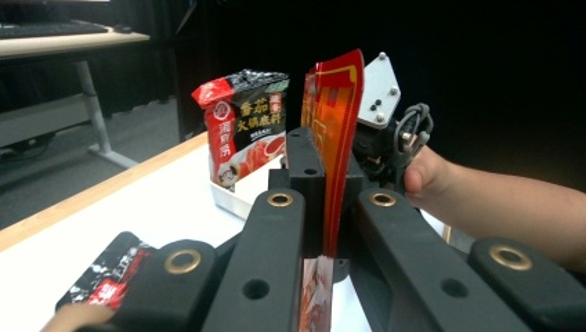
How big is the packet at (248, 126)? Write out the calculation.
Real size ≈ 15.3 cm
Opposite edges: (237, 74), (258, 168)
Size in pixels = √((258 − 237)² + (168 − 74)²) = 96 px
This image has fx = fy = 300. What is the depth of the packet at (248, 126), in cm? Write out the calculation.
Distance = focal length × real size ÷ size in pixels = 300 × 15.3 ÷ 96 = 47.8 cm
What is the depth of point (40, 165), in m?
1.730
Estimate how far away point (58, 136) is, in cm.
202.9
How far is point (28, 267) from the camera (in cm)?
37.3
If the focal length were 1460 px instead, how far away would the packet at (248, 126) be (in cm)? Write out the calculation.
Distance = focal length × real size ÷ size in pixels = 1460 × 15.3 ÷ 96 = 232.7 cm
